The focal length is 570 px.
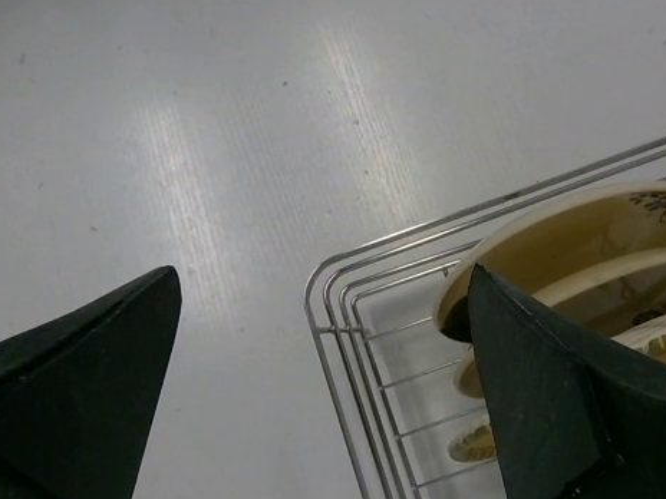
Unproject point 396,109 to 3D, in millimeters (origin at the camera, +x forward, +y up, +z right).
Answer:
(407, 103, 47)

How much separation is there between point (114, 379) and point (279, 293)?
28.2 cm

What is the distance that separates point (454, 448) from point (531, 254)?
0.095 m

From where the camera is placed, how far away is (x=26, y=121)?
443 millimetres

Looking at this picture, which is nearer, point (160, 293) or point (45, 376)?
point (45, 376)

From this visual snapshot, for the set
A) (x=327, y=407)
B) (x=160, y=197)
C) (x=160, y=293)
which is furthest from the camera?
(x=160, y=197)

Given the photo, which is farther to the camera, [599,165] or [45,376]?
[599,165]

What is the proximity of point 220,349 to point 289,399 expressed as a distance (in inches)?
2.29

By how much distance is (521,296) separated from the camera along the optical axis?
0.121m

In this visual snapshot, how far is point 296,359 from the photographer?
38.4cm

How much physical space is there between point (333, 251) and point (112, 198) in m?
0.172

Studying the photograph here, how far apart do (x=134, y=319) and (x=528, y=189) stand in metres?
0.323

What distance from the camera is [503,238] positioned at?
0.245 meters

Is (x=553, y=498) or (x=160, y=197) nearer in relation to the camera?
(x=553, y=498)

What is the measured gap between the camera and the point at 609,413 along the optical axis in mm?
71

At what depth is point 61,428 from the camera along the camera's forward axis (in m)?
0.092

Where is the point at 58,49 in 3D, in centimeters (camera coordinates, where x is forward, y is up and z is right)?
(45.2, 16.4, -22.5)

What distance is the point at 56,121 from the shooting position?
44.0cm

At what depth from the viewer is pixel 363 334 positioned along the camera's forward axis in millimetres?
380

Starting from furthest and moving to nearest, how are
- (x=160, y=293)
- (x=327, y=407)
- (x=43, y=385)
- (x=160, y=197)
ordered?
1. (x=160, y=197)
2. (x=327, y=407)
3. (x=160, y=293)
4. (x=43, y=385)

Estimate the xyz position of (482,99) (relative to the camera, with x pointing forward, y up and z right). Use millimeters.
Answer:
(401, 109, 109)

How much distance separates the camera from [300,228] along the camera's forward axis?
40.0cm

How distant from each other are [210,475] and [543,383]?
330 millimetres
